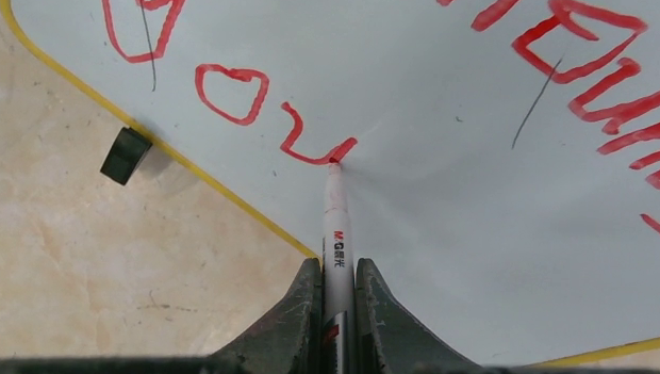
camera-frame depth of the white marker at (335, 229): 6 inches
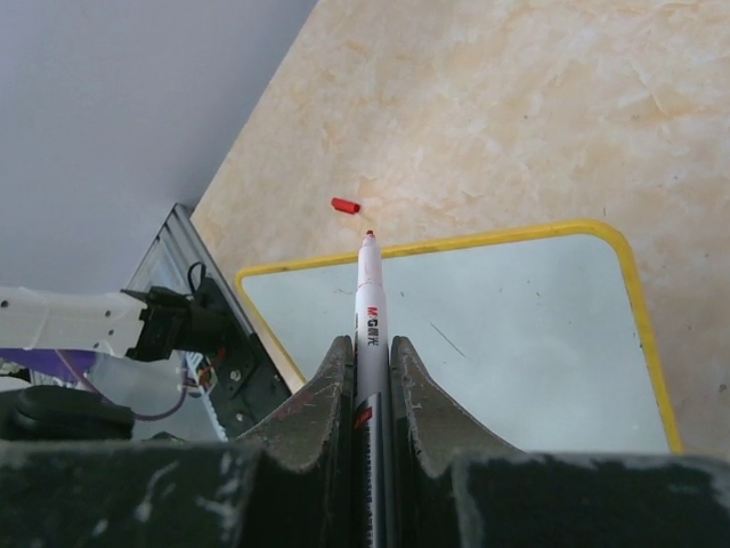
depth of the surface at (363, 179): 24 inches
